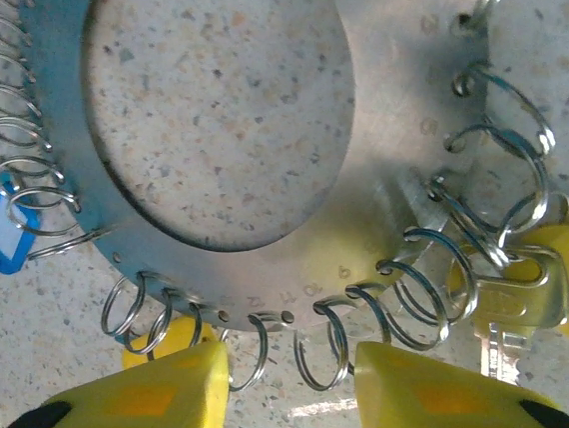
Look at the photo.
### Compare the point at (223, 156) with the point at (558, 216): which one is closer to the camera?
point at (558, 216)

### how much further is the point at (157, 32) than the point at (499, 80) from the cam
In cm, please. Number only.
2.9

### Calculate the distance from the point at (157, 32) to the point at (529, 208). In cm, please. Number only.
10.5

